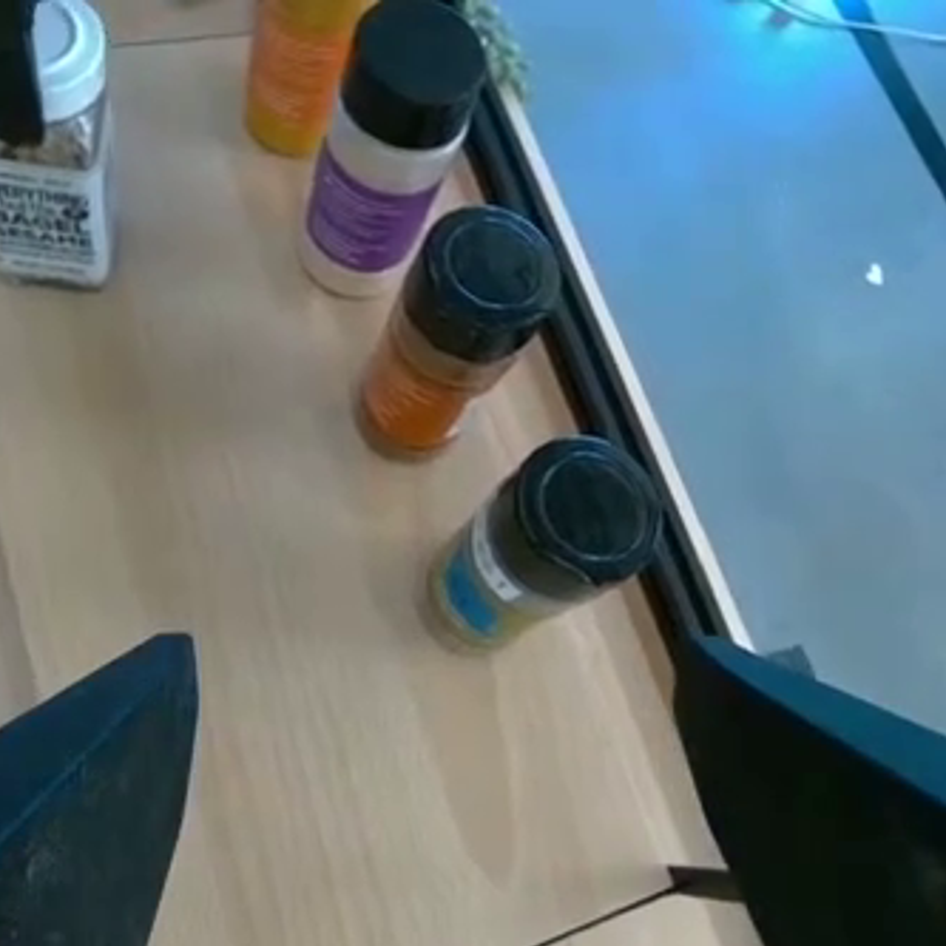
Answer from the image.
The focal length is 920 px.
**Question:** State the lateral offset of the white cap @ (58, 72) with respect to the gripper tips.
**Answer:** 0.096 m left or so.

**Question:** The white cap @ (58, 72): how far above or below the gripper axis, as the wrist camera sees it?
**Answer:** Go 0.083 m up.

**Question:** If the end effector travels 0.4 m straight along where it's pointed, does it stop short of the white cap @ (58, 72)?
**Answer:** no

